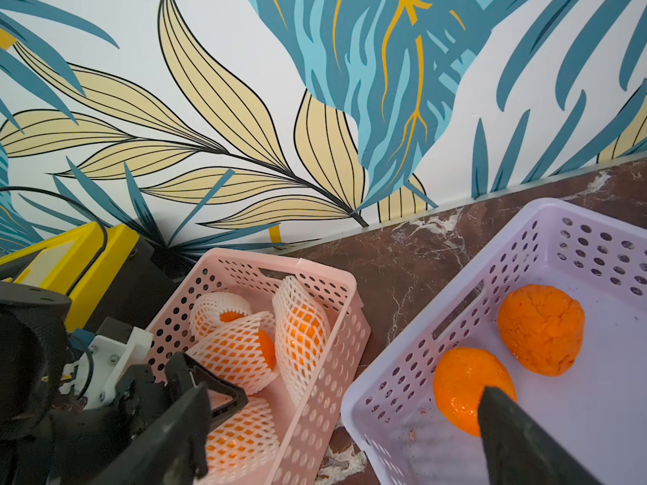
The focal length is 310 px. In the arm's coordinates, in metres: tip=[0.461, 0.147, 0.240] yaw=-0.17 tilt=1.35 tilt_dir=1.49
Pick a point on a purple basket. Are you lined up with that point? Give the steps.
Purple basket: pixel (622, 261)
Where the gripper would land if lowered straight down: below the picture
Offset right in the picture ≈ 0.185 m
Offset up in the picture ≈ 0.140 m
Picture right, in the arm's axes = (cos(yaw), sin(yaw)) = (cos(-0.17), sin(-0.17)) = (0.986, -0.169)
Picture up, in the arm's axes = (-sin(yaw), cos(yaw)) = (0.169, 0.986)
Move = offset right · picture right + offset up · picture up = 0.185 · (0.986, -0.169) + 0.140 · (0.169, 0.986) = (0.206, 0.107) m
Target = tip + move = (0.461, 0.147) + (0.206, 0.107) = (0.667, 0.254) m
Distance to move = √(0.206² + 0.107²) = 0.232 m
Lined up (within 0.02 m)? 0.232 ≥ 0.02, so no
